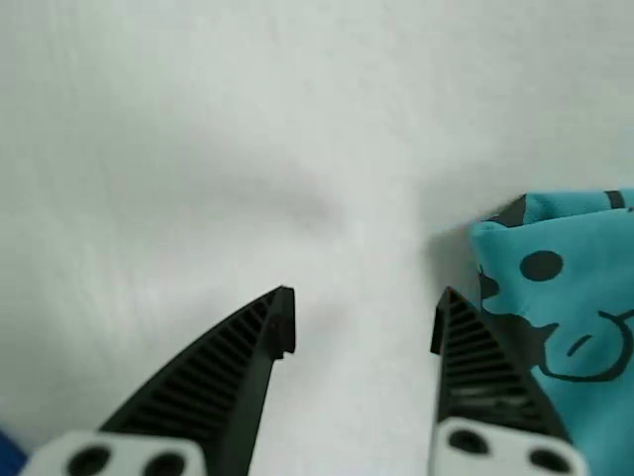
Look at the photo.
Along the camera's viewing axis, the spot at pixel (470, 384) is 3.5 in out.
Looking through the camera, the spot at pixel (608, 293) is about 6.2 in away.
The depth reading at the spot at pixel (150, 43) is 5.8 in.
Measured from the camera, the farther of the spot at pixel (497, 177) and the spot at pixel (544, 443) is the spot at pixel (497, 177).
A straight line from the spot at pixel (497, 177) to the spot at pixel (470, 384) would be 3.5 in long.
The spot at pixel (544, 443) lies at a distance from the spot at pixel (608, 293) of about 4.2 in.
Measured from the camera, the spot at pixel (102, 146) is 6.1 in away.
